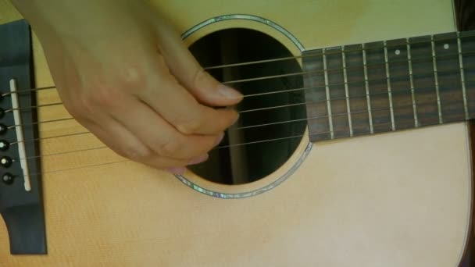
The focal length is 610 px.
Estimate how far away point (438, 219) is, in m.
0.387
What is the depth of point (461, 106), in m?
0.381
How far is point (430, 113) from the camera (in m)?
0.382
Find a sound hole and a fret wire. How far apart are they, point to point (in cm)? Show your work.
Sound hole: at (249, 132), depth ≈ 41.3 cm
Fret wire: at (389, 88), depth ≈ 38.1 cm
Difference across the image ≈ 9.0 cm
Depth difference = 41.3 - 38.1 = 3.2 cm
Distance = √(difference across the image² + depth difference²) = √(9.0² + 3.2²) = 9.6 cm
